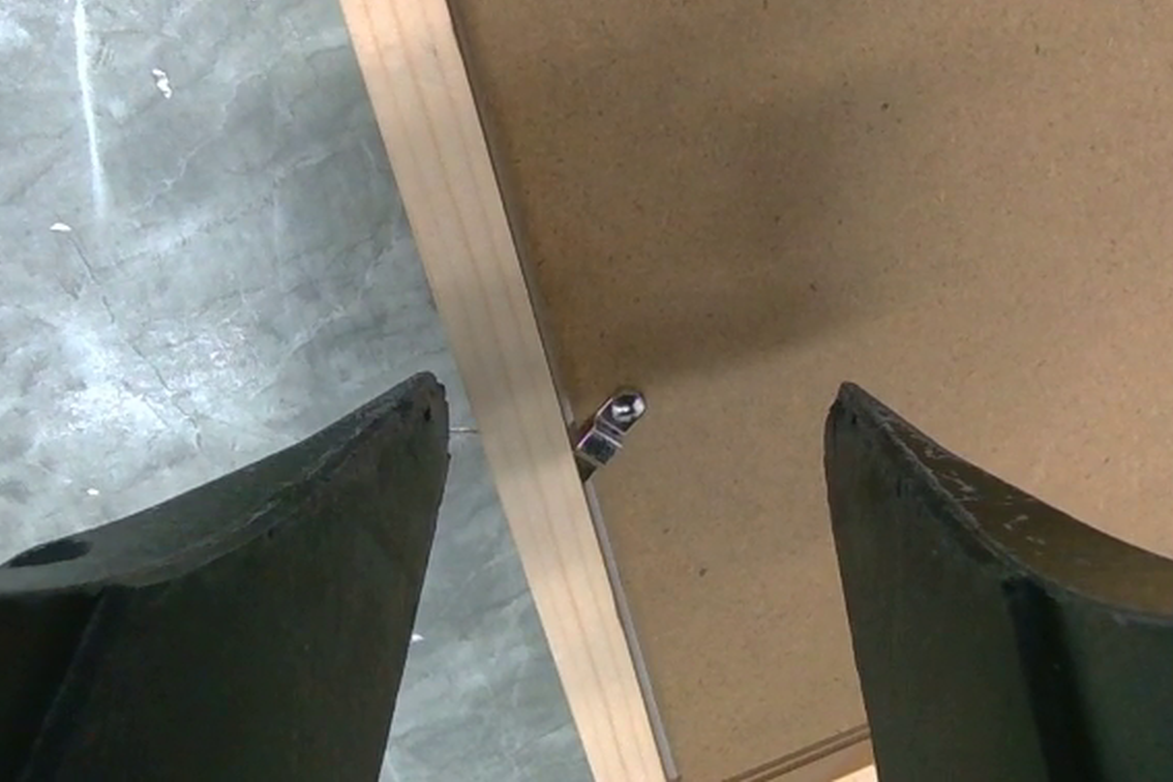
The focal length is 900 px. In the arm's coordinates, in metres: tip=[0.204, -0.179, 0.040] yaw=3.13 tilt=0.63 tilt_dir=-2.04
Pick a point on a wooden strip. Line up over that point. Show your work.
Wooden strip: at (439, 139)
Where the gripper would land: (603, 346)
Offset right in the picture ≈ -0.028 m
Offset up in the picture ≈ 0.042 m
Picture right, in the arm's axes = (cos(yaw), sin(yaw)) = (cos(3.13), sin(3.13)) = (-1.000, 0.012)
Picture up, in the arm's axes = (-sin(yaw), cos(yaw)) = (-0.012, -1.000)
Move = offset right × picture right + offset up × picture up = -0.028 × (-1.000, 0.012) + 0.042 × (-0.012, -1.000) = (0.027, -0.042) m
Target = tip + move = (0.204, -0.179) + (0.027, -0.042) = (0.231, -0.221) m
Distance to move = √(0.027² + (-0.042)²) = 0.050 m
Lined up before moving (within 0.02 m)? 0.050 ≥ 0.02, so no
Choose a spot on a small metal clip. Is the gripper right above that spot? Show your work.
Small metal clip: at (611, 427)
Where the gripper would land: (603, 346)
Offset right in the picture ≈ 0.000 m
Offset up in the picture ≈ -0.016 m
Picture right, in the arm's axes = (cos(yaw), sin(yaw)) = (cos(3.13), sin(3.13)) = (-1.000, 0.012)
Picture up, in the arm's axes = (-sin(yaw), cos(yaw)) = (-0.012, -1.000)
Move = offset right × picture right + offset up × picture up = 0.000 × (-1.000, 0.012) + (-0.016) × (-0.012, -1.000) = (0.000, 0.016) m
Target = tip + move = (0.204, -0.179) + (0.000, 0.016) = (0.204, -0.163) m
Distance to move = √(0.000² + 0.016²) = 0.016 m
Lined up (within 0.02 m)? 0.016 < 0.02, so yes
